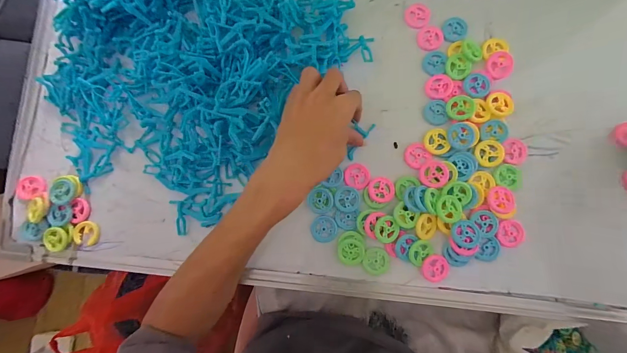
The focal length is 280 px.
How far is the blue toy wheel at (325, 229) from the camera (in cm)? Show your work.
Edges: (310, 228), (338, 228)
Actual size: about 3.2 cm
Apparent size = 338 - 310 = 28 px
Depth = focal length * actual size / apparent size = 280 * 3.2 / 28 = 32.0 cm
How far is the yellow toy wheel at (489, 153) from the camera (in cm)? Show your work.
Edges: (474, 153), (505, 153)
Actual size: about 3.5 cm
Apparent size = 505 - 474 = 31 px
Depth = focal length * actual size / apparent size = 280 * 3.5 / 31 = 31.6 cm
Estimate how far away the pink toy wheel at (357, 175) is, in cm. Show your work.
Edges: (343, 176), (371, 176)
Actual size: about 3.1 cm
Apparent size = 371 - 343 = 28 px
Depth = focal length * actual size / apparent size = 280 * 3.1 / 28 = 31.0 cm
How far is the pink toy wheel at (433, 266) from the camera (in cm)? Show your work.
Edges: (420, 268), (449, 268)
Actual size: about 3.2 cm
Apparent size = 449 - 420 = 29 px
Depth = focal length * actual size / apparent size = 280 * 3.2 / 29 = 30.9 cm
